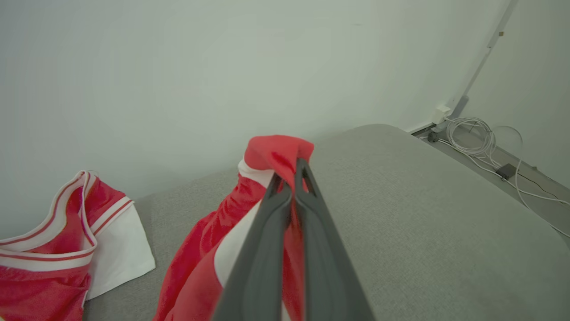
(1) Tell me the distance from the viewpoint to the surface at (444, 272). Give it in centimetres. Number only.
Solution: 28.8
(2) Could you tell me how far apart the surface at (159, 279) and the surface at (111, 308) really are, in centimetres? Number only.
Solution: 5.1
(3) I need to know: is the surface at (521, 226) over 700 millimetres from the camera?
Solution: no
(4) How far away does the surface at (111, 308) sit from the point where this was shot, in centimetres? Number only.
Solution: 21.6
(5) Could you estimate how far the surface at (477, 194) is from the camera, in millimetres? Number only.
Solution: 419
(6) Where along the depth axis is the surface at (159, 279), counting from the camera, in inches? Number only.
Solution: 9.7
